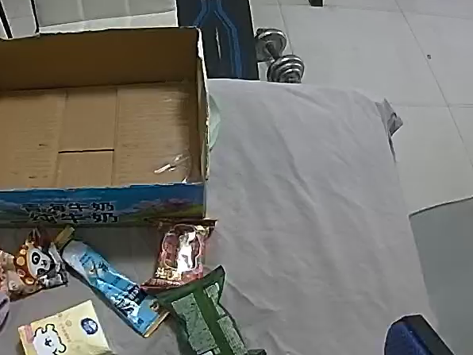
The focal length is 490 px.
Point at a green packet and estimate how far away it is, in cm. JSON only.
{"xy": [213, 346], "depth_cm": 52.6}
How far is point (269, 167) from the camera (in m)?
0.667
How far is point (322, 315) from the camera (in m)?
0.551
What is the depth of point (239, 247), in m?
0.601
